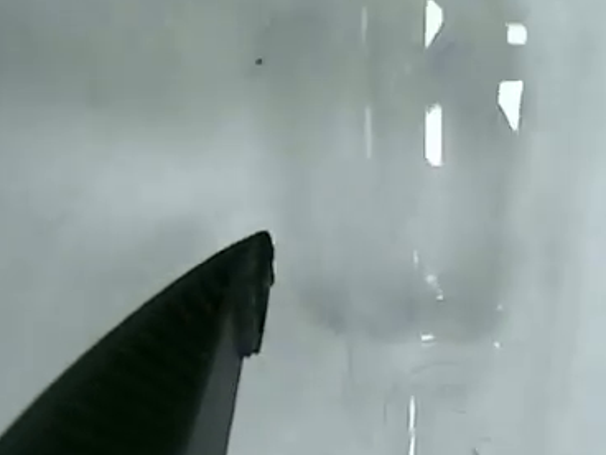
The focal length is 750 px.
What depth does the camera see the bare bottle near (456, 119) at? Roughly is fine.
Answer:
14cm.
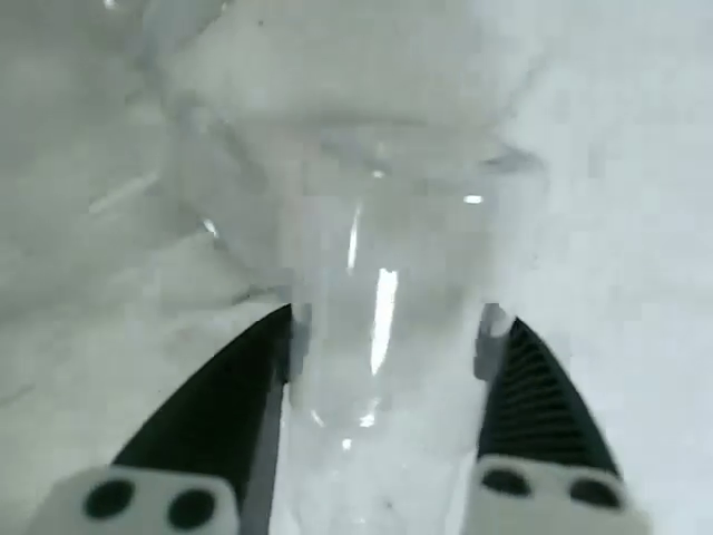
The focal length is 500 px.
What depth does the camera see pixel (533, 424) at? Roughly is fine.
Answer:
10cm.
